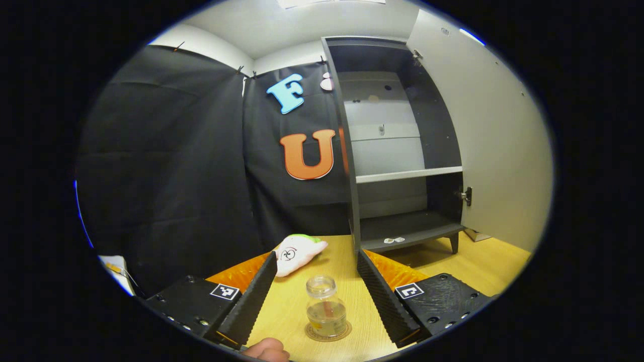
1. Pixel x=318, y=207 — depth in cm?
80.4 centimeters
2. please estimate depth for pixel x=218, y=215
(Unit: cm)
66.6 centimeters
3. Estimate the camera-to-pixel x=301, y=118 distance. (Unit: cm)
82.2 centimeters
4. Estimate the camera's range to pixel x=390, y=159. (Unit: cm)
58.5 centimeters
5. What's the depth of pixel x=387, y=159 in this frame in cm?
58.7 centimeters
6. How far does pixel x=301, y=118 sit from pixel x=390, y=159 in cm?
53.6 centimeters
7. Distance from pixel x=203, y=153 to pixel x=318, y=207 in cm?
66.3 centimeters
